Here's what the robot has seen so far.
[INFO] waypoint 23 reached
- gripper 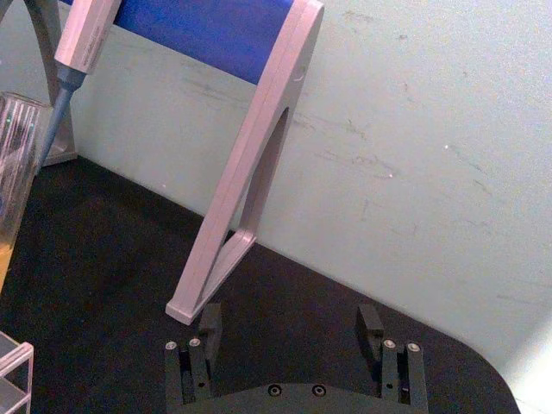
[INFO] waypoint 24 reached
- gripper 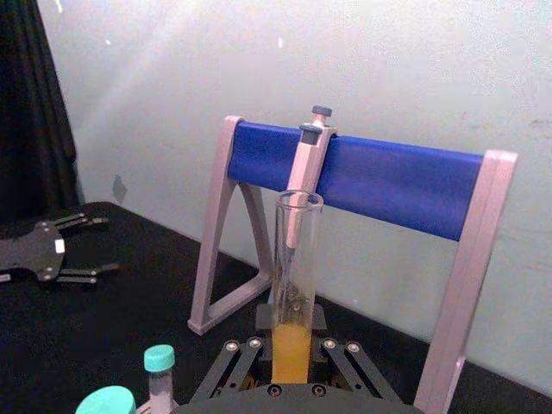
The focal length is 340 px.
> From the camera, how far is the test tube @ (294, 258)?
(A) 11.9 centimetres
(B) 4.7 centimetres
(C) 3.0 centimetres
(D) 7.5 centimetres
A
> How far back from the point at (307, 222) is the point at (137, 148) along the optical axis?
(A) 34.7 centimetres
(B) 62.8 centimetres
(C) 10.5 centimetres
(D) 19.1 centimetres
B
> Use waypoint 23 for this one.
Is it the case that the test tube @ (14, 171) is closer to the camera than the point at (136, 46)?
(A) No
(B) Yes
B
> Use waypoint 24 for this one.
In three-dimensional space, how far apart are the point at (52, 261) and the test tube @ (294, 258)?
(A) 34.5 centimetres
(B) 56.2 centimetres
A
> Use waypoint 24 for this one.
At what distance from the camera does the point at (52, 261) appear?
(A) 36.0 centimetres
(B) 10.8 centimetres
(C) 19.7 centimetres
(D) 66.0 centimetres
A
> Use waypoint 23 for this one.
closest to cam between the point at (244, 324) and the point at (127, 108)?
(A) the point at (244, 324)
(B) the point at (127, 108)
A
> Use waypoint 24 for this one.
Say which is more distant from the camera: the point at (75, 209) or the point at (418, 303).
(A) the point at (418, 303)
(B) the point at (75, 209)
B
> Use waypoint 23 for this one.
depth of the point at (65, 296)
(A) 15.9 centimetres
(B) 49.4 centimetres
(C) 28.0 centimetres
C
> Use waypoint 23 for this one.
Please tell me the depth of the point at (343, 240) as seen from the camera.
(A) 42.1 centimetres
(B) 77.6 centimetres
A
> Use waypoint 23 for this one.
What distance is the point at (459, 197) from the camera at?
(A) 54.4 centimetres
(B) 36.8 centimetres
B
